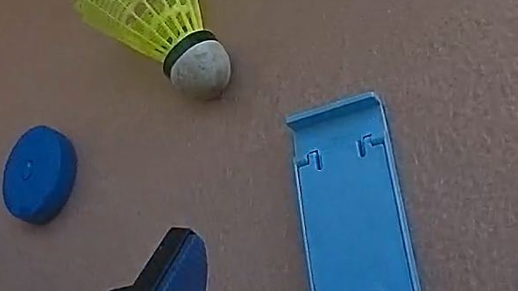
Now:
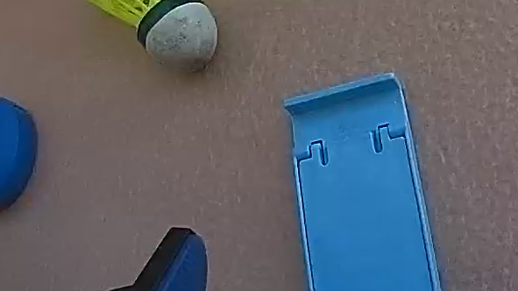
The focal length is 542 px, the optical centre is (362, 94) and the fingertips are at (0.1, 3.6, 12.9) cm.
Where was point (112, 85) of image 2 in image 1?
[142, 112]
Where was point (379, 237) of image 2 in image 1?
[364, 227]
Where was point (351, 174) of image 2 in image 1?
[340, 176]
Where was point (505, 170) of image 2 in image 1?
[467, 167]
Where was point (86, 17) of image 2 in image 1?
[117, 54]
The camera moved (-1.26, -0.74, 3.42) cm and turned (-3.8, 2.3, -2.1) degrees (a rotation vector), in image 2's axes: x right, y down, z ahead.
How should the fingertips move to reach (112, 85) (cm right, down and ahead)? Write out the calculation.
In image 1: (142, 112)
Lens distortion: too large to triangulate
Depth by eye: about 20.1 cm
Right of the camera: about -10.0 cm
Down from the camera: about -0.4 cm
From the fingertips = (right, down, depth) - fingertips = (-10.0, -0.4, 20.1) - (0.1, 3.6, 12.9) = (-10.1, -4.0, 7.2) cm
Would the fingertips close on that exact spot? no
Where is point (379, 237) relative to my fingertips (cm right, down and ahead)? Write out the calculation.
In image 1: (364, 227)
Lens distortion: small
Without the rotation = (364, 227) rotated by (3.8, -2.3, 2.1) degrees = (338, 189)
Shift in y = 189 - 237 = -48 px
Pixels from centre = 189 - 94 = 95 px
Depth = (focal length * move down - pixels from centre * move ahead) / shift = (542 * (-0.74) - 95 * 3.42) / (-48) = (-401.08 - 324.9) / (-48) = -725.98 / (-48) = 15.1 cm
Right of the camera = (x - centre x) * depth / focal length = (379 - 362) * 15.1 / 542 = 0.5 cm
Down from the camera = (y - centre y) * depth / focal length = (237 - 94) * 15.1 / 542 = 4.0 cm
From the fingertips = (right, down, depth) - fingertips = (0.5, 4.0, 15.1) - (0.1, 3.6, 12.9) = (0.4, 0.4, 2.2) cm
Would the fingertips close on that exact spot? no
